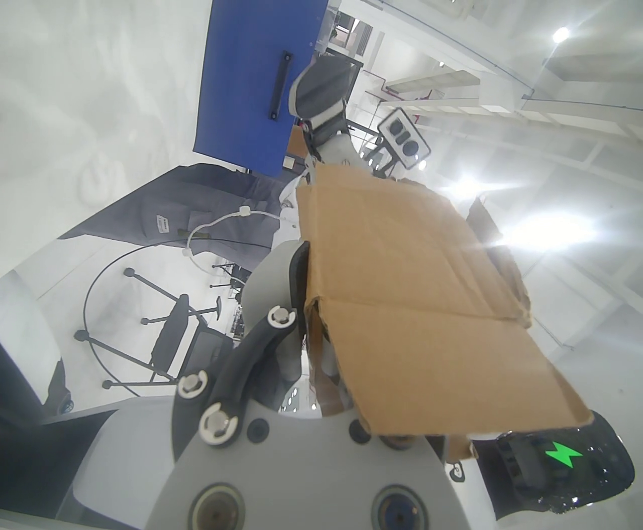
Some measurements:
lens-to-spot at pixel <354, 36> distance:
5.4 metres
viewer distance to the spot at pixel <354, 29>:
5.3 metres
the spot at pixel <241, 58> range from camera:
0.5 metres
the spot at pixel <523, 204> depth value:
4.8 metres
